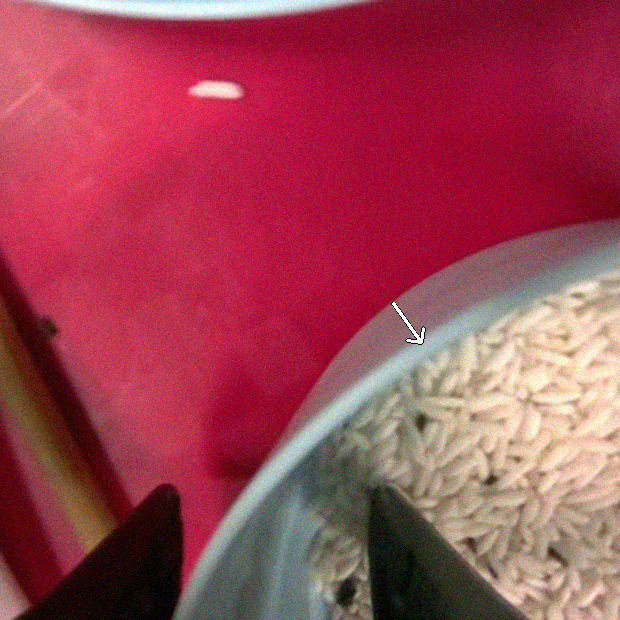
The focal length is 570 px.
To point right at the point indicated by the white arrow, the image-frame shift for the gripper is up.
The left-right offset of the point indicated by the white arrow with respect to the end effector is 21 mm right.
